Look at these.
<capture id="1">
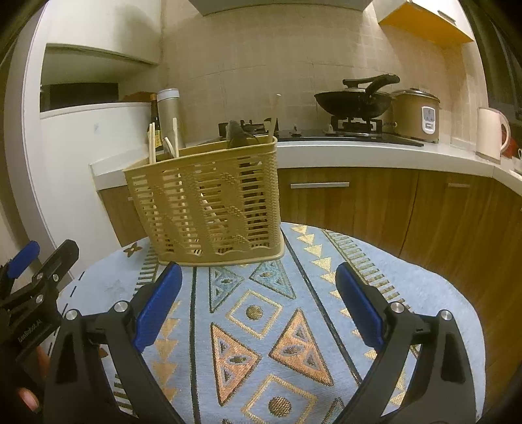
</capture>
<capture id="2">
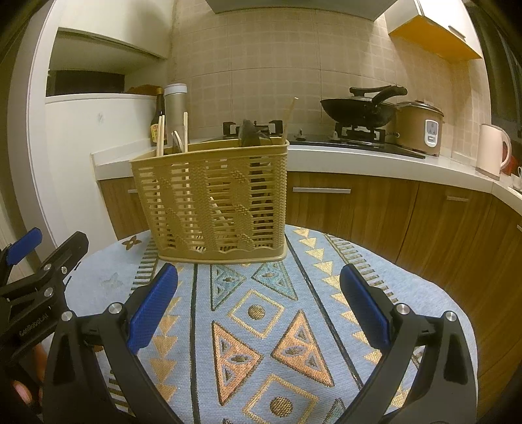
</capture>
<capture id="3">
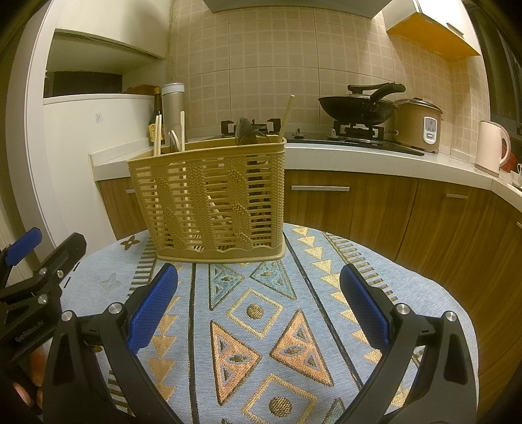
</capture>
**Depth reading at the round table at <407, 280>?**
approximately 0.19 m

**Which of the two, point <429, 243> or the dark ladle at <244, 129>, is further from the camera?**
point <429, 243>

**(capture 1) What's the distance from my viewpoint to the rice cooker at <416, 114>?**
approximately 0.60 m

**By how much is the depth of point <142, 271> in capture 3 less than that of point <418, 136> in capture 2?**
0.41 m

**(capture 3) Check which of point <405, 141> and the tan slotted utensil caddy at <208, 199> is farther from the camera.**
point <405, 141>

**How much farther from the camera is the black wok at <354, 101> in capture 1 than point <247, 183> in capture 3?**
0.33 m

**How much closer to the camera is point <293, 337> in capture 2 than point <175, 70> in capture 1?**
0.66 m

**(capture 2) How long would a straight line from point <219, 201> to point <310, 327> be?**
approximately 0.16 m

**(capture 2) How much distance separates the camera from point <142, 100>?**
approximately 0.69 m

